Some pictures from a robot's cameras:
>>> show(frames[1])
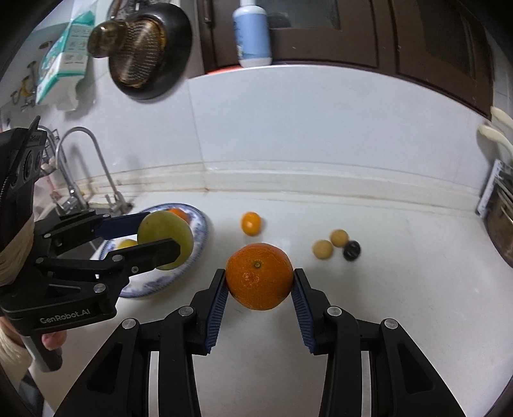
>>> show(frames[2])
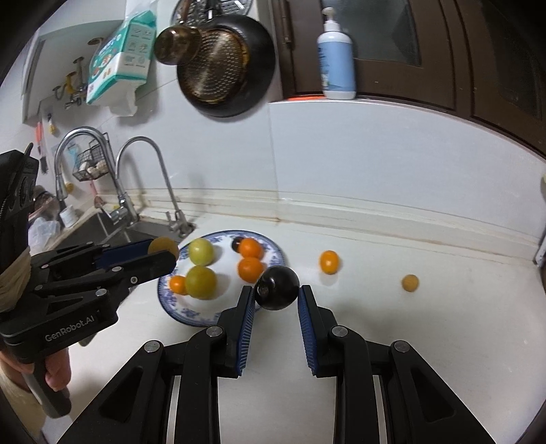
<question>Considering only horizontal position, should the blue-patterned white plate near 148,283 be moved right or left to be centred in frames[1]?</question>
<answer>right</answer>
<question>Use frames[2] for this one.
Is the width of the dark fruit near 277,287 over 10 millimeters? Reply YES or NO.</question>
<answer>YES</answer>
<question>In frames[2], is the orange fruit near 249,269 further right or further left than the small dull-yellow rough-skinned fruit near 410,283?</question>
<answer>left</answer>
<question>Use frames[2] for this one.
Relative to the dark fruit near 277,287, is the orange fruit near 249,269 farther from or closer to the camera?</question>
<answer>farther</answer>
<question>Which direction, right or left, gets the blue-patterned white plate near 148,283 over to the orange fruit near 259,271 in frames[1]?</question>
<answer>right</answer>
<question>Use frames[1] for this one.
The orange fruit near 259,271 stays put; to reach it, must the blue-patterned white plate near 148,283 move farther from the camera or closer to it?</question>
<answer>closer</answer>
